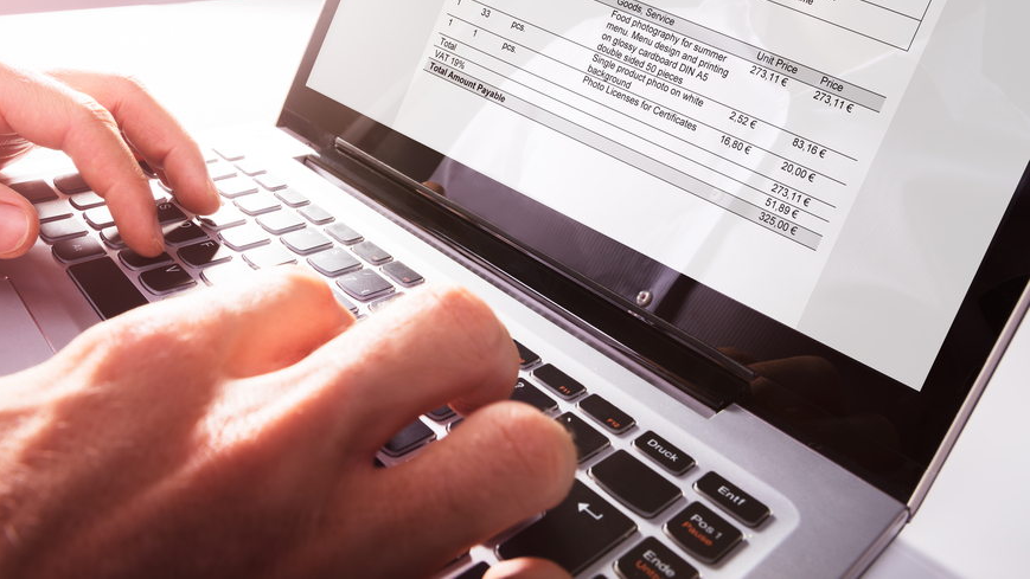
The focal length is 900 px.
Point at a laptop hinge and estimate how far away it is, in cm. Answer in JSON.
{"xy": [538, 283], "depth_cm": 26.6}
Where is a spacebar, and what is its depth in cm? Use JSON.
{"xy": [106, 287], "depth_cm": 24.5}
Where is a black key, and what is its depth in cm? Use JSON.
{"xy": [634, 483], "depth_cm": 19.7}
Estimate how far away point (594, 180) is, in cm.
26.1
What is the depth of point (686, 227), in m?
0.244
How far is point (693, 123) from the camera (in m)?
0.247
